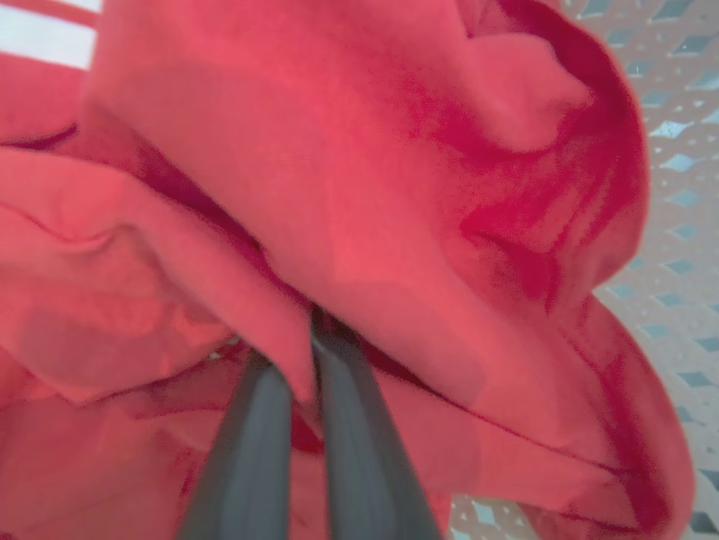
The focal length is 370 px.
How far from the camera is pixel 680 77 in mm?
115

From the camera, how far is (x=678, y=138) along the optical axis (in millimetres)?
125

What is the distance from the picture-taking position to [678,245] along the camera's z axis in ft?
0.433

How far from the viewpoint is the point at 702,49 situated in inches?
4.22

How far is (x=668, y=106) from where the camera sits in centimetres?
12.3

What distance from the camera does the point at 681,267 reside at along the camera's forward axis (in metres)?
0.130

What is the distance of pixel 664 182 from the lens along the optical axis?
13.3 cm

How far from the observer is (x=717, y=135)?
0.118 m
